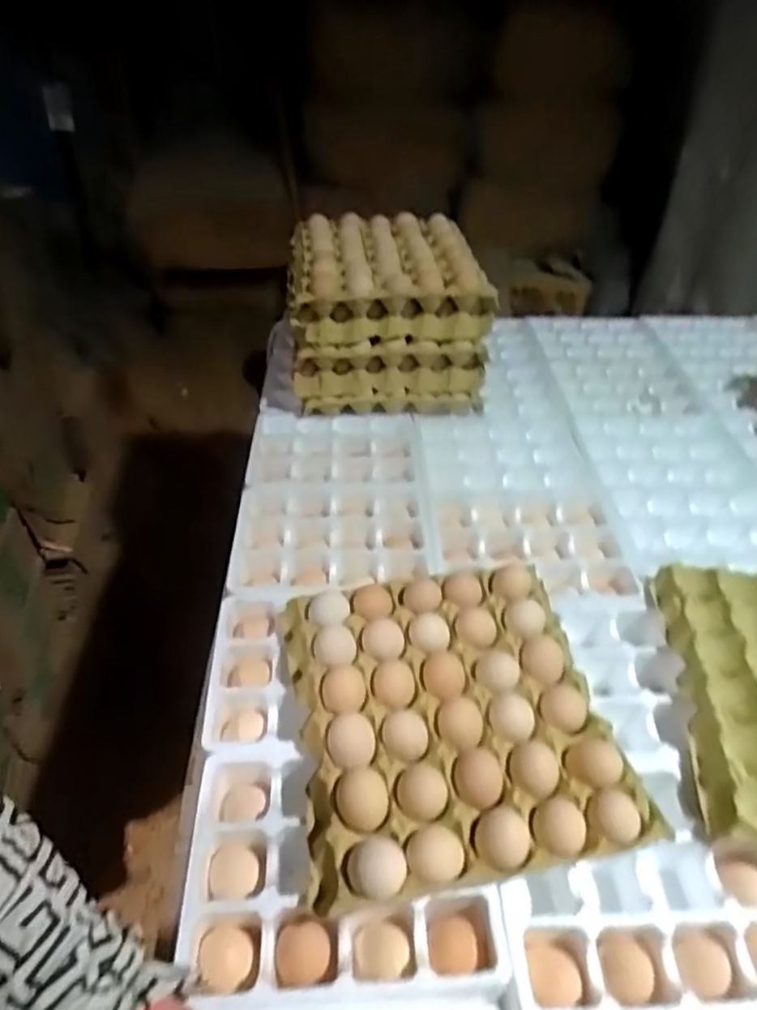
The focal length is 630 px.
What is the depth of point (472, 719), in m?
0.55
